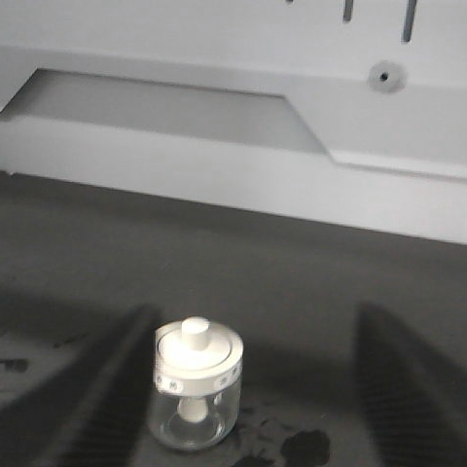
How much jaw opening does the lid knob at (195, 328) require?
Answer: 2.2 centimetres
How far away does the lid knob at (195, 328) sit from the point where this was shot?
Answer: 39.8 centimetres
